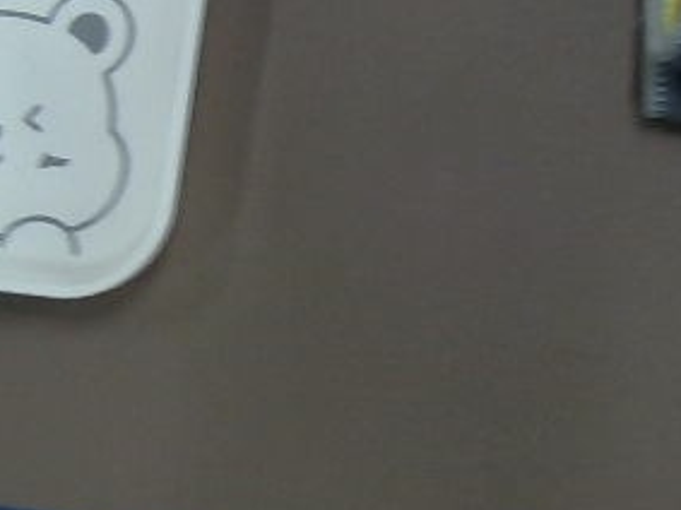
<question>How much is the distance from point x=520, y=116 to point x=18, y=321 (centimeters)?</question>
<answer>about 18.1 cm</answer>
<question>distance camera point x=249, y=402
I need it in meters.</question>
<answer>about 0.365 m</answer>
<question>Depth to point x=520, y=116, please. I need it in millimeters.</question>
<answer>about 352 mm</answer>
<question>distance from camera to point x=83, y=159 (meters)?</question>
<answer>about 0.383 m</answer>
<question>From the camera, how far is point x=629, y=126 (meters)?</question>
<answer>about 0.343 m</answer>
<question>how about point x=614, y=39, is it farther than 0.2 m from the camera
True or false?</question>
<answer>true</answer>
